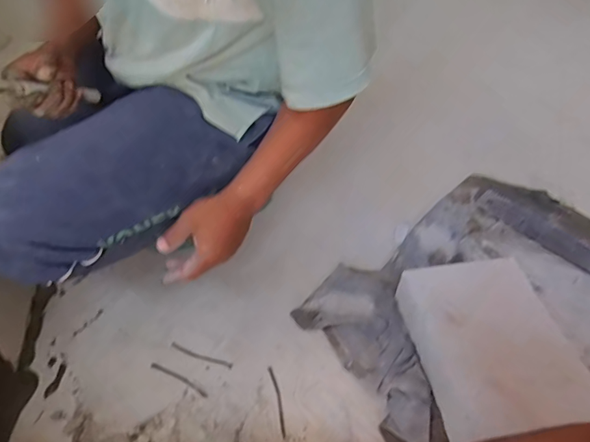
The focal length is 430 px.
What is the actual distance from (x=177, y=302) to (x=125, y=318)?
86mm

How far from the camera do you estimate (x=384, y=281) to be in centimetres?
76.8

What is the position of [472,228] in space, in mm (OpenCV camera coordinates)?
(356, 16, 867)

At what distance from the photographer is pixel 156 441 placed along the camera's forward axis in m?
0.584

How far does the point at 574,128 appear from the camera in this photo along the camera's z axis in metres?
1.103

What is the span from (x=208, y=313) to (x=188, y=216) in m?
0.212

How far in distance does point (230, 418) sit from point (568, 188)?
0.938 m

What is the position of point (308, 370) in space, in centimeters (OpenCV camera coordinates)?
(2.1, 22.7, 65.4)

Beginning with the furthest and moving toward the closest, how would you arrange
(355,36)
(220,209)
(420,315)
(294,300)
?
(294,300) > (420,315) > (220,209) > (355,36)

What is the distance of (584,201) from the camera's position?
104.2cm

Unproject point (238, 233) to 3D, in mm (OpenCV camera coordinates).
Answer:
(-76, 17, 577)

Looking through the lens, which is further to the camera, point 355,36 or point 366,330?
point 366,330

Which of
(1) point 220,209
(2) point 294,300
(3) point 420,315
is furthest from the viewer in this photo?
(2) point 294,300

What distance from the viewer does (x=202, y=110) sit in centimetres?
59.1

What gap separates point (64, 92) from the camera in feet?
1.928

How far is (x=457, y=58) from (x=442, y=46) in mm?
62

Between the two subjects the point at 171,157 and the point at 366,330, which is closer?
the point at 171,157

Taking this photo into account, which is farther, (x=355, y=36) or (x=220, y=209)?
(x=220, y=209)

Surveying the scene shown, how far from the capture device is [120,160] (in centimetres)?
52.7

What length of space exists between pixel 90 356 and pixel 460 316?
559 mm

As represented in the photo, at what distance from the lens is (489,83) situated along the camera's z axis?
51.05 inches

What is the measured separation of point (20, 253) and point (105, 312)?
25.0 centimetres

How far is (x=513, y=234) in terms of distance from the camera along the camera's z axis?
0.852 metres
